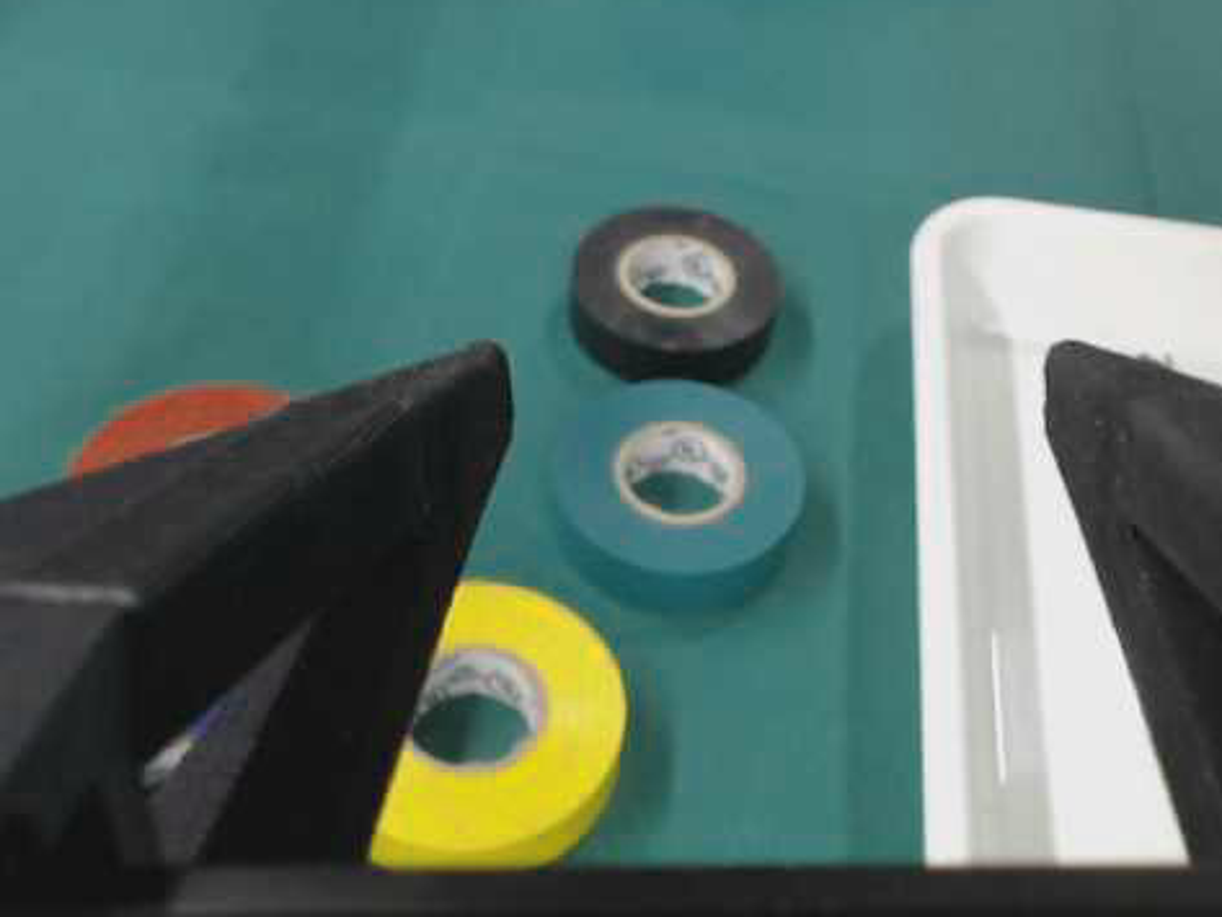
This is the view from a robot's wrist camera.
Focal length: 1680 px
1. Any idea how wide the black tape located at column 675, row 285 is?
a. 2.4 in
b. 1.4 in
a
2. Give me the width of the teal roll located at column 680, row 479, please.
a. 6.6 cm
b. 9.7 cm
a
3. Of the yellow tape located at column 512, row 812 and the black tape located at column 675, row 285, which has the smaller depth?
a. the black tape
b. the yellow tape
b
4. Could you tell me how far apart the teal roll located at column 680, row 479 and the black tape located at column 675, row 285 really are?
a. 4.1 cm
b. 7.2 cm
b
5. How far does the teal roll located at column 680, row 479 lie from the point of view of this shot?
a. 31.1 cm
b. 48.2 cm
b
